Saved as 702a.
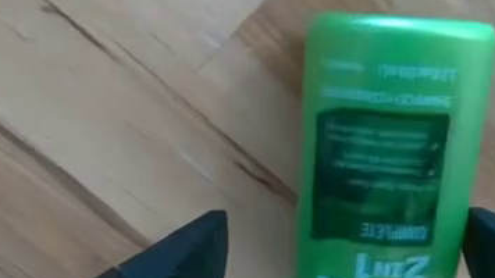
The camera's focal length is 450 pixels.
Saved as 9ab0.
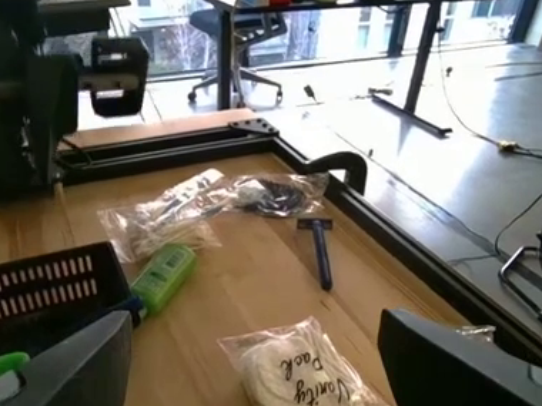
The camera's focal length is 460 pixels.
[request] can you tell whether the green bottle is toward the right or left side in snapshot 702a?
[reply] right
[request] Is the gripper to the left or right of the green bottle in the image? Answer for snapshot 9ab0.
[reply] right
